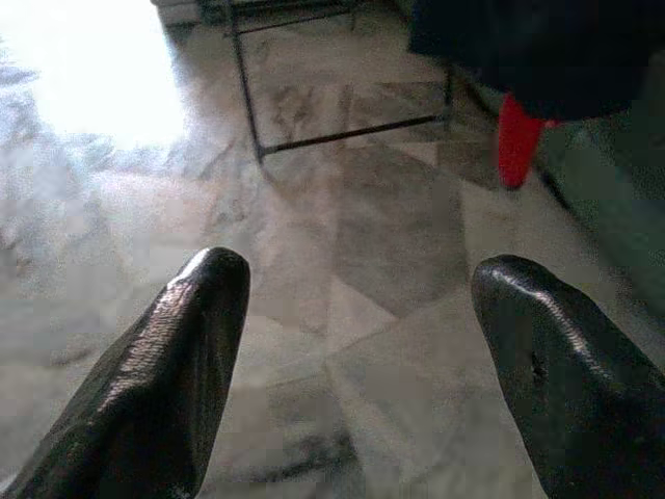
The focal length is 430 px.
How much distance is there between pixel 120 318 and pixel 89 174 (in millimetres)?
413

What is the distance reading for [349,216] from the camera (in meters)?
0.95

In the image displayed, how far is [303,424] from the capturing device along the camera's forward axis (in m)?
0.70

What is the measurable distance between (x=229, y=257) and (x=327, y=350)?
2.318ft

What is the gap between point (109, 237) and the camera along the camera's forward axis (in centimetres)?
89.6

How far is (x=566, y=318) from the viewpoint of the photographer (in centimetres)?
6.7

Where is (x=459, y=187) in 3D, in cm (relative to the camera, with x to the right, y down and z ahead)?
(29.6, -14.7, 101.9)

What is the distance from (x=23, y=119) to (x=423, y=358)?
1.18 meters

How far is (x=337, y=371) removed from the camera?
75.1 centimetres

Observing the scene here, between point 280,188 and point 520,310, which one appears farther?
point 280,188

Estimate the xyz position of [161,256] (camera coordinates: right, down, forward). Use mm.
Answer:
(-363, 16, 872)

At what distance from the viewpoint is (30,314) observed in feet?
2.62

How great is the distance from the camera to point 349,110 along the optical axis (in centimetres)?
119.1

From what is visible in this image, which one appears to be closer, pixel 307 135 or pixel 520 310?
pixel 520 310

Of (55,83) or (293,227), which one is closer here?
(293,227)

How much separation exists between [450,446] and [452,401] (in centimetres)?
7.3

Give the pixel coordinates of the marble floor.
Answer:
(343, 240)

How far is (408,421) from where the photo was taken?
2.311 ft
